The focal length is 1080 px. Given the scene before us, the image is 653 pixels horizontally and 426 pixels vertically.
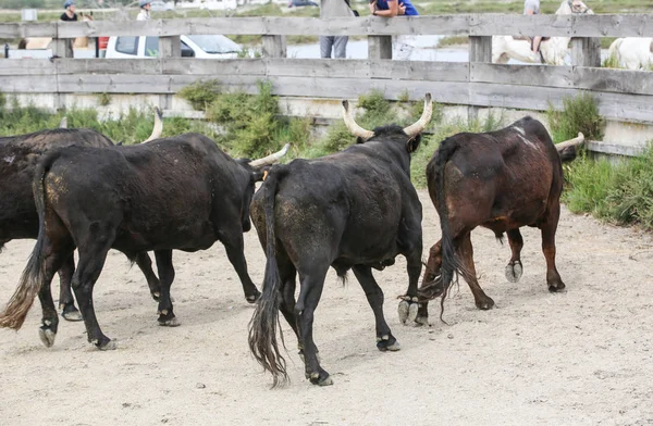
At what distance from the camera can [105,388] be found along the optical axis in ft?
23.2

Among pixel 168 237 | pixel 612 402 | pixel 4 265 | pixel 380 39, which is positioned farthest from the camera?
pixel 380 39

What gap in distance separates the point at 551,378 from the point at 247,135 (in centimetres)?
850

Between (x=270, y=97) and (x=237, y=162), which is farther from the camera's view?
(x=270, y=97)

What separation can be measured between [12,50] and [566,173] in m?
19.2

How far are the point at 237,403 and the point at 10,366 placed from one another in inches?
78.9

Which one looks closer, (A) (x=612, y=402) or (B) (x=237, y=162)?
(A) (x=612, y=402)

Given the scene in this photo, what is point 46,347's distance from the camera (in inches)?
324

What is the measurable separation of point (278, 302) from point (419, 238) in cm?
141

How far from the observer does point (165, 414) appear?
6484 mm

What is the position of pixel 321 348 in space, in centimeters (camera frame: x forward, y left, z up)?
(785, 4, -99)

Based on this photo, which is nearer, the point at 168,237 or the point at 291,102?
the point at 168,237

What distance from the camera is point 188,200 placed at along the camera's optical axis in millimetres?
8672

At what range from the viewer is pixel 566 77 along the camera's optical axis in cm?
1220

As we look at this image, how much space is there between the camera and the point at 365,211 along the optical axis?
7.43 metres

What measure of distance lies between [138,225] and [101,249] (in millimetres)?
427

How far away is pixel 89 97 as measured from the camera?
17125 mm

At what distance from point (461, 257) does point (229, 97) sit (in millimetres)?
7489

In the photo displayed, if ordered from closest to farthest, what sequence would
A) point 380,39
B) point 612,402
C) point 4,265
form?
point 612,402 < point 4,265 < point 380,39

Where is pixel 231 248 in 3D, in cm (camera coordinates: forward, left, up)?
(908, 80, -30)

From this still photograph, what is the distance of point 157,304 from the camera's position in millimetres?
9570

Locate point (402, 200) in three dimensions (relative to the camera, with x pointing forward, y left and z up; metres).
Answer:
(7.83, -0.55, 0.09)

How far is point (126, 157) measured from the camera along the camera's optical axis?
27.5 feet
